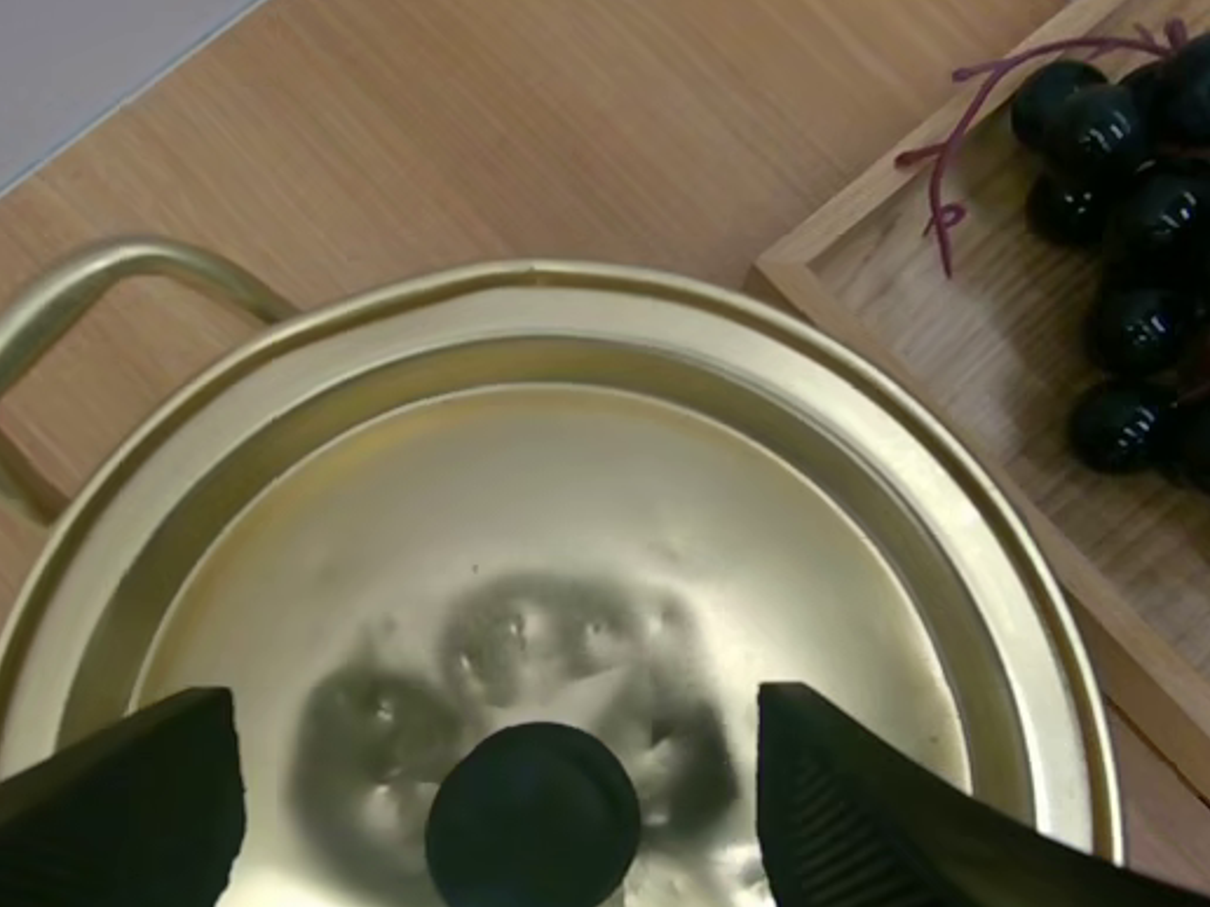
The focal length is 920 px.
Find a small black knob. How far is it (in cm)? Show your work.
Position in the image: (533, 828)
Endpoints: (460, 762), (600, 902)
Size in pixels = sqrt((600 - 460)**2 + (902 - 762)**2) = 198 px
Real size ~ 2.3 cm
Depth = focal length * real size / size in pixels = 920 * 2.3 / 198 = 10.7 cm
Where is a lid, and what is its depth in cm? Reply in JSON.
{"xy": [470, 505], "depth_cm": 14.5}
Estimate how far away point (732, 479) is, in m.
0.15
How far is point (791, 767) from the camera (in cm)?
10.4
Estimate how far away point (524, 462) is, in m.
0.15
